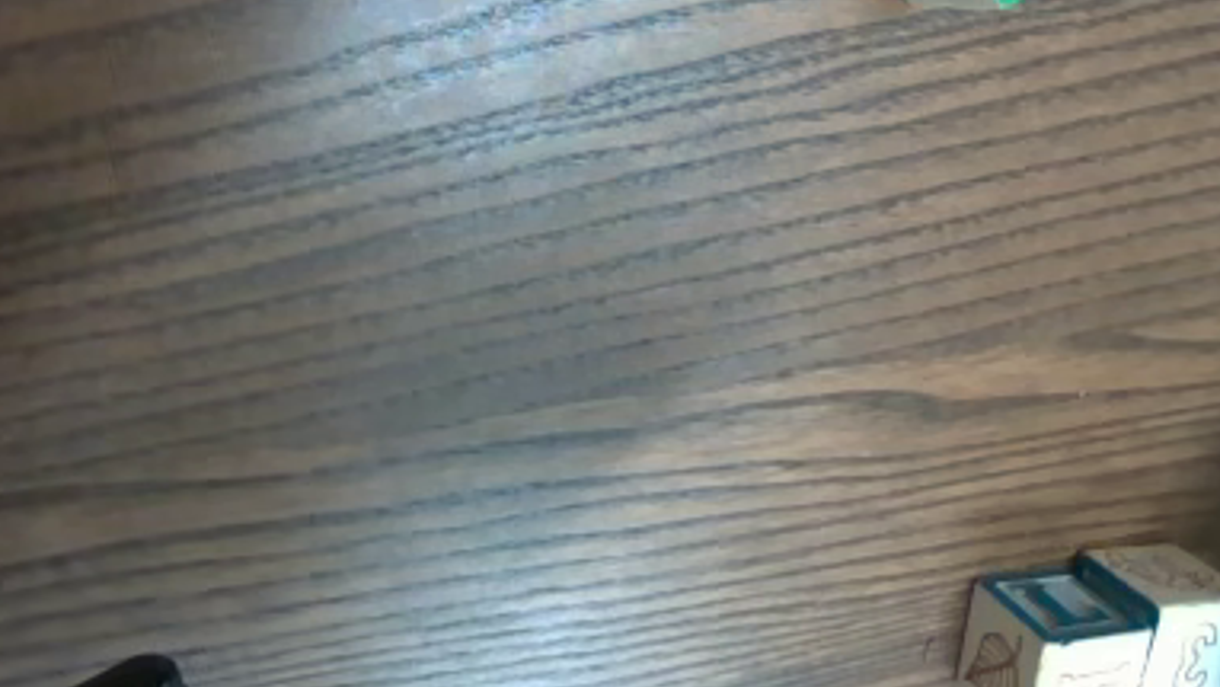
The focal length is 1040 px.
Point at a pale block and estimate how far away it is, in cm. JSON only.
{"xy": [1154, 576], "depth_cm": 25.5}
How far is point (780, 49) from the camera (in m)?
0.195
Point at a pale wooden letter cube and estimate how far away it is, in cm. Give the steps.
Position in the image: (1055, 647)
Edges: (959, 664), (1144, 664)
Span in pixels = 1144 - 959 = 185 px
Actual span ≈ 4.3 cm
Depth = focal length · actual span / span in pixels = 1040 · 4.3 / 185 = 24.2 cm
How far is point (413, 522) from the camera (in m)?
0.197
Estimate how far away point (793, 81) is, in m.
0.198
